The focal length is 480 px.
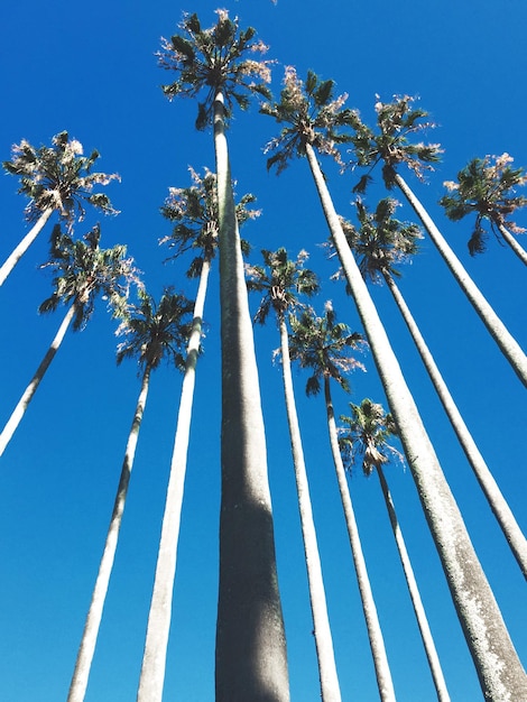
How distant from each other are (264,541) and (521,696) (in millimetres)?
3435

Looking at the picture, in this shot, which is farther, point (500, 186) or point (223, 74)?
point (500, 186)

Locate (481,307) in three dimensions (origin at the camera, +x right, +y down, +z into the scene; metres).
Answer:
(7.52, -1.49, 16.58)

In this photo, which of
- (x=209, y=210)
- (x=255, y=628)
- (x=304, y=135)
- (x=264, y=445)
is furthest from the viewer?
(x=209, y=210)

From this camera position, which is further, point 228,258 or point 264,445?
point 228,258

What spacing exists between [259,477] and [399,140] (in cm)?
1922

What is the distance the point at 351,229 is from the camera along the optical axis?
70.6 feet

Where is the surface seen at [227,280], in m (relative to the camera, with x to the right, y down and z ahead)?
(-0.46, -0.88, 6.01)

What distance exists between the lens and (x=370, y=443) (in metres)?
25.3

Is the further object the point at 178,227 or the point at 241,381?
the point at 178,227

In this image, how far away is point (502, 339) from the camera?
15703 mm

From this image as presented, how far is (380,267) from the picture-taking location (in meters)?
21.6

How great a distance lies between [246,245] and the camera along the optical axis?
75.0 ft

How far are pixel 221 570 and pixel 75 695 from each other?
1365cm

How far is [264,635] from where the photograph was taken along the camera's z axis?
309cm

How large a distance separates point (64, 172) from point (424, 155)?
1508cm

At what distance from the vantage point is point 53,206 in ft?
65.9

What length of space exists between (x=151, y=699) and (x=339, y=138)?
18.9m

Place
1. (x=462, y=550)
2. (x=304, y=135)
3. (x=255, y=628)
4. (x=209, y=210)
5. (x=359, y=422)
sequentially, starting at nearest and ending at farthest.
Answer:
1. (x=255, y=628)
2. (x=462, y=550)
3. (x=304, y=135)
4. (x=209, y=210)
5. (x=359, y=422)

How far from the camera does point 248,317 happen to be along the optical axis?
5672 mm

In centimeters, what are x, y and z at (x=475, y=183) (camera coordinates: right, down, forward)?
(986, -778, 2231)

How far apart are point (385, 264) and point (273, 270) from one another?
578 centimetres

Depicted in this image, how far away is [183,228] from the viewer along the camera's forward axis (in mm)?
20688
